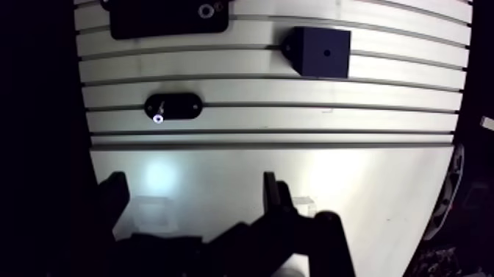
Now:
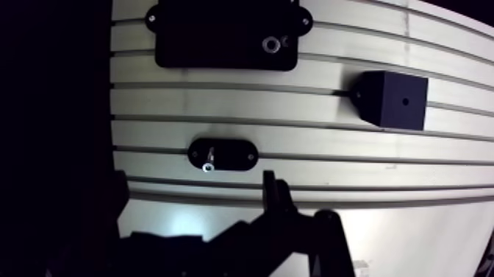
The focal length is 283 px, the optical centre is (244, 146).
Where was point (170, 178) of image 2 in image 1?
[133, 130]
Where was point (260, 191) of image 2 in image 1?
[208, 135]
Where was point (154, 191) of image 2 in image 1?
[121, 142]
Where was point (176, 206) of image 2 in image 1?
[140, 154]
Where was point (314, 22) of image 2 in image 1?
out of view
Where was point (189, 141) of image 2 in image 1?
[145, 97]
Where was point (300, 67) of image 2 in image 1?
[234, 27]
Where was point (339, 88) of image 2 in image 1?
[270, 43]
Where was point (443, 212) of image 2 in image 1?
[387, 154]
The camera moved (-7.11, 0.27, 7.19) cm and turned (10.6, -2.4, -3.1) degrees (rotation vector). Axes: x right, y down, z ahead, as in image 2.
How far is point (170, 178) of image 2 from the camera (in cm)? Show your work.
In image 1: (133, 130)
Lens distortion: too large to triangulate
Depth ~ 43.3 cm
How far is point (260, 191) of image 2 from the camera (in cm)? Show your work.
In image 1: (208, 135)
Lens distortion: small
With the camera's turn undone = (208, 135) rotated by (-10.6, 2.4, 3.1) degrees = (219, 186)
Shift in x = 219 - 260 = -41 px
Pixels from centre = 219 - 244 = -25 px
Depth = (focal length * move right - pixels from centre * move ahead) / shift = (283 * (-7.11) - (-25) * 7.19) / (-41) = (-2012.13 - (-179.75)) / (-41) = -1832.38 / (-41) = 44.7 cm
